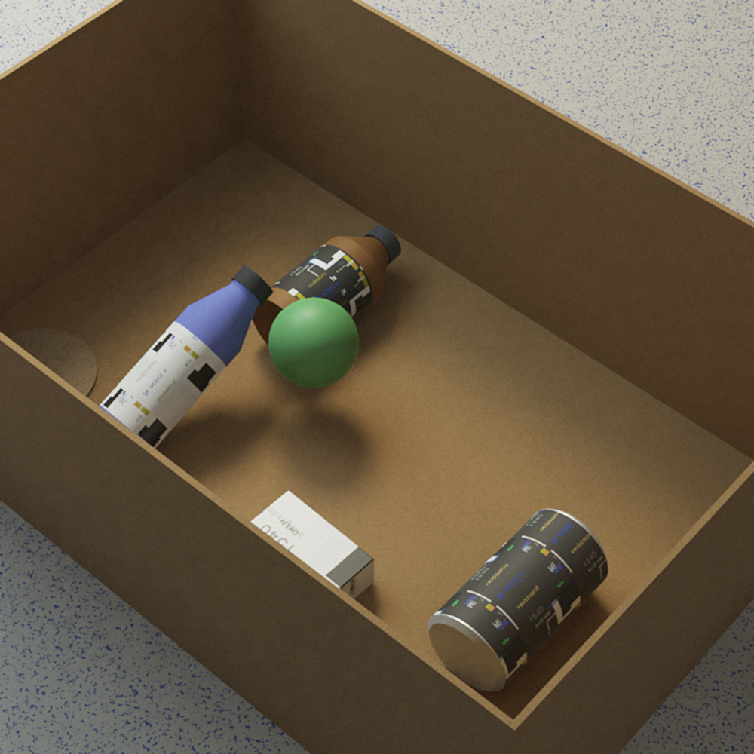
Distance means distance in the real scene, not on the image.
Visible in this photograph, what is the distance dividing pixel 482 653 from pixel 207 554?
0.649 ft

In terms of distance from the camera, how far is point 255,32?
4.658ft

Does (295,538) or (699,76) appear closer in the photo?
(295,538)

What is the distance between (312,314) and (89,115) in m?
0.247

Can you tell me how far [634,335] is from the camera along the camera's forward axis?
131.7 cm

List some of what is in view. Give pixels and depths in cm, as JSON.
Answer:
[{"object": "ball", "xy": [314, 342], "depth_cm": 126.1}, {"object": "bottle", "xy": [334, 276], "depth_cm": 134.6}]

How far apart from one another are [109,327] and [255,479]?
0.193 m

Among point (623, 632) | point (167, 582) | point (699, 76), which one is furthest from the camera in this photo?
point (699, 76)

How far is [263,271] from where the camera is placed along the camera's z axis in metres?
1.427

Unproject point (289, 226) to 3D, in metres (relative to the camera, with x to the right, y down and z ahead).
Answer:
(-0.073, -0.125, 1.460)

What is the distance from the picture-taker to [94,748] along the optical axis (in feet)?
3.794

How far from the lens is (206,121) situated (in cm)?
147.2

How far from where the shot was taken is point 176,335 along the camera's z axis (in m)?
1.277

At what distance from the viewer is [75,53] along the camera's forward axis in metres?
1.296

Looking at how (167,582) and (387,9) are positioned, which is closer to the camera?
(167,582)

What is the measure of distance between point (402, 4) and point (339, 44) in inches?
12.56

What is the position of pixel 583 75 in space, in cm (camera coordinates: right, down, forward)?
(18.7, -27.4, 159.0)

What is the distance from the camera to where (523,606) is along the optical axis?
1153mm
